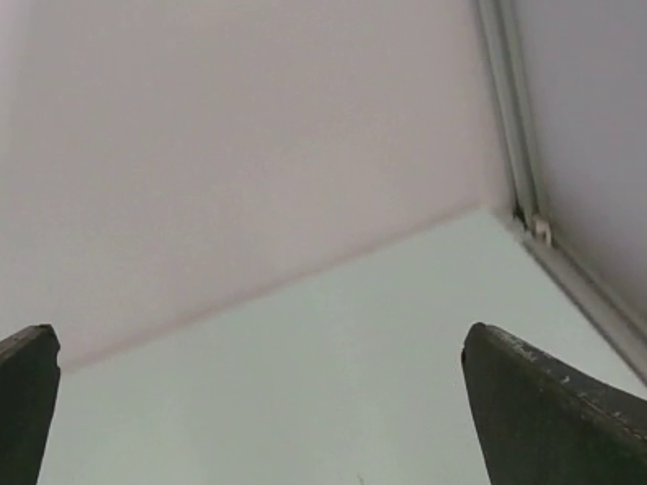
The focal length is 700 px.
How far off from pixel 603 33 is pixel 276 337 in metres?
0.437

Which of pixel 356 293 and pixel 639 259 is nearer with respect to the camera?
pixel 639 259

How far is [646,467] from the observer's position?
8.3 centimetres

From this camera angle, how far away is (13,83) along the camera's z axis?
2.208ft

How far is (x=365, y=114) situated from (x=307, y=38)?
4.26 inches

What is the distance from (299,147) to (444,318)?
0.789 feet

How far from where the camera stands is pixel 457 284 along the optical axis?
760 mm

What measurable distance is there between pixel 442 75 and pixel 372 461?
411 millimetres

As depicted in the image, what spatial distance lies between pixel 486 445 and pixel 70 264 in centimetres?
72.1

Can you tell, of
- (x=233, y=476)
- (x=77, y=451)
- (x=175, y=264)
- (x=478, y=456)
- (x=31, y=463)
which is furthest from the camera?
(x=175, y=264)

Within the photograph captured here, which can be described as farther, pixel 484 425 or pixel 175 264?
pixel 175 264

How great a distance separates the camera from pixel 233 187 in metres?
0.781

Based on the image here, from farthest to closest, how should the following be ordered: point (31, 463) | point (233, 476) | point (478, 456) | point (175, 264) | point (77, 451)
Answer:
point (175, 264)
point (77, 451)
point (233, 476)
point (478, 456)
point (31, 463)

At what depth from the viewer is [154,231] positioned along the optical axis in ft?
2.578

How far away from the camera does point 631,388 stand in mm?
581

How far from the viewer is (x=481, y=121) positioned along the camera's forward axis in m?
0.807

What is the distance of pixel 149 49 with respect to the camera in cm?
68.6

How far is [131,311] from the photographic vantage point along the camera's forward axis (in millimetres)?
832

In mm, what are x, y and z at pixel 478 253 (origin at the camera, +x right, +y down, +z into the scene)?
(168, 12, 790)

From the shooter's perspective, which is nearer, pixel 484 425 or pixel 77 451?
pixel 484 425

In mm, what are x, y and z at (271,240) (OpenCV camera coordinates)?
(-63, -2, 825)

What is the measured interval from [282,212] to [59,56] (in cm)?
29.3

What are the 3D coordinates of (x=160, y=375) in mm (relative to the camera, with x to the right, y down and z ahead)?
(-188, 153, 790)
